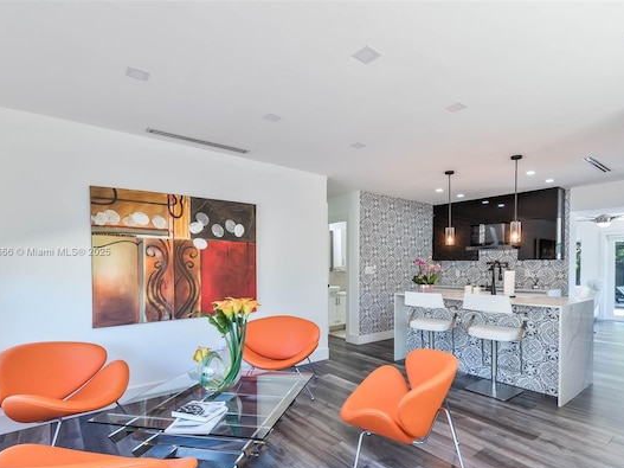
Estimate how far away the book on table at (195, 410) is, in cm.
227.0
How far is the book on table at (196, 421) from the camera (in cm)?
211.9
